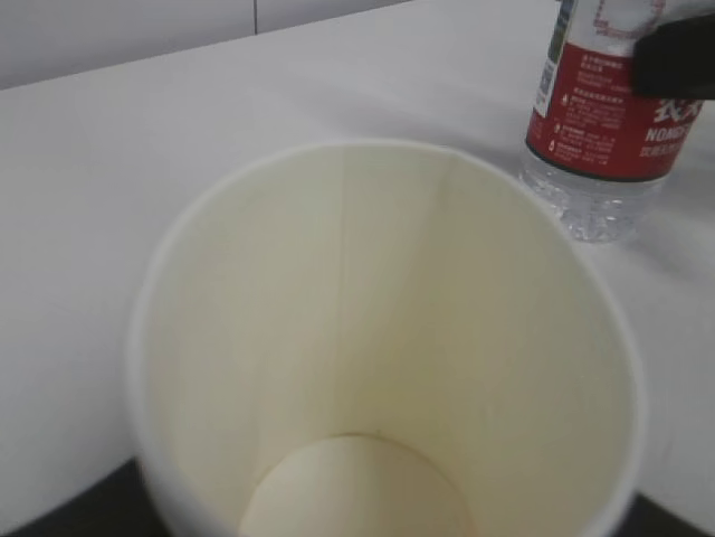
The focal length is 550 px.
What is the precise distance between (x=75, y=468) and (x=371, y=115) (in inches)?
10.77

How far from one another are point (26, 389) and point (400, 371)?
0.121 m

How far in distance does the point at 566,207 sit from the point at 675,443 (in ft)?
0.376

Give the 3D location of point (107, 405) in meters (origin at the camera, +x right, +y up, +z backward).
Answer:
(-0.078, -0.049, -0.174)

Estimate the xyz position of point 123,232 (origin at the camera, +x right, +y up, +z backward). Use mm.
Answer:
(-103, 8, -243)

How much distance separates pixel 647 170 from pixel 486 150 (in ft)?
0.365

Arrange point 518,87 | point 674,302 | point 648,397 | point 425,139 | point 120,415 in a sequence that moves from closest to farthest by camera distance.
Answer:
point 120,415 → point 648,397 → point 674,302 → point 425,139 → point 518,87

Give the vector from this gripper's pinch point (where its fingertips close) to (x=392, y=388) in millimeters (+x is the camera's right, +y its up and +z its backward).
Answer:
(7, -5, -26)

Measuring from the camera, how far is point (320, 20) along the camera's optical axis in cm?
53.5

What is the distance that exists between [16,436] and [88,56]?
1.005 ft

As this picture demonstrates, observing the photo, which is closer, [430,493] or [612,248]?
[430,493]

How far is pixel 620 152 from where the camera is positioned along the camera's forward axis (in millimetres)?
236

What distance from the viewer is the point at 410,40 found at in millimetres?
502

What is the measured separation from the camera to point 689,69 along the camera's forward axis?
0.203 meters

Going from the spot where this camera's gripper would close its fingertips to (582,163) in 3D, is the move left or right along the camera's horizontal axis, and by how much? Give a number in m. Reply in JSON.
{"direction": "right", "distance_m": 0.097}

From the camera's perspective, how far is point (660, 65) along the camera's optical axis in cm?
20.9

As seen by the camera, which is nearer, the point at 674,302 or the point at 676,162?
the point at 674,302

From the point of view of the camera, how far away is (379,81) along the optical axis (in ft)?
1.370

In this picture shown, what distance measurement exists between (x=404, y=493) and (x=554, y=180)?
0.166 m

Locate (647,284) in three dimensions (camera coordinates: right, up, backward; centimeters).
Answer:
(12.9, -1.5, -24.6)

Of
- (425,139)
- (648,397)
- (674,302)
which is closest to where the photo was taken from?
(648,397)

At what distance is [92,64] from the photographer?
390mm

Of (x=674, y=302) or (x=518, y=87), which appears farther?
(x=518, y=87)

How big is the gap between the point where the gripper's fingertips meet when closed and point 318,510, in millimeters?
46

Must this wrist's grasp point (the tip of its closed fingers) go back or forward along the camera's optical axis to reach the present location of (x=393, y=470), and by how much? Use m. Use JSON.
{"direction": "forward", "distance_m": 0.034}

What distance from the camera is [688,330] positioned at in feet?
0.739

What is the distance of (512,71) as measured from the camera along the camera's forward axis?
0.461 metres
